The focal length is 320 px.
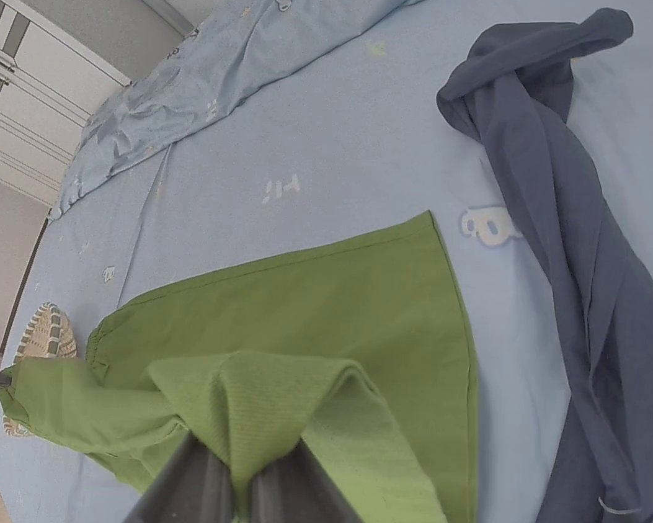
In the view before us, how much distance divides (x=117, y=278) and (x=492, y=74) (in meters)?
0.594

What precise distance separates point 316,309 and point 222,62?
483mm

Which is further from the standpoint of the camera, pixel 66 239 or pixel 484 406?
pixel 66 239

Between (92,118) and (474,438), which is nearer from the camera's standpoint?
(474,438)

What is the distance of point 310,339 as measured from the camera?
27.0 centimetres

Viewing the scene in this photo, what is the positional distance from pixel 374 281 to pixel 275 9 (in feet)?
1.604

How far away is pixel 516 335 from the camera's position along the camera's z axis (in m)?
0.208

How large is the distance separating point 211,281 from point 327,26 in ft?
1.307

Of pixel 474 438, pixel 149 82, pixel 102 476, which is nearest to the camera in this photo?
pixel 474 438

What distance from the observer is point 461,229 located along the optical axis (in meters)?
0.255

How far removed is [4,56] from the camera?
2.322 ft

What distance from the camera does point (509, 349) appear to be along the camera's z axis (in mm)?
207

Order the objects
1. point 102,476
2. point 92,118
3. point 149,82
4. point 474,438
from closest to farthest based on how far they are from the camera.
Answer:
point 474,438 → point 102,476 → point 149,82 → point 92,118

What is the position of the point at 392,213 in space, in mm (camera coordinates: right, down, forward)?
(59, -41, 290)

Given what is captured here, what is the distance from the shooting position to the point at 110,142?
0.677 metres

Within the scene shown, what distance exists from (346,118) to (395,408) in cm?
30.2

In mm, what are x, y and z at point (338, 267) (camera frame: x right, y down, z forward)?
(10, 5, 288)

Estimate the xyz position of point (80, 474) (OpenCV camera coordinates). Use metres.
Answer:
(-0.350, 0.342, 0.343)

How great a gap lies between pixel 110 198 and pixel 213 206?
45.8cm

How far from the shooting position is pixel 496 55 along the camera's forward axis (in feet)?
0.710

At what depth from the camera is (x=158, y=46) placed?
3.658 ft

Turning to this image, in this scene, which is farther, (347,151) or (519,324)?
(347,151)

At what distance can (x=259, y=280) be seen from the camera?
12.77 inches
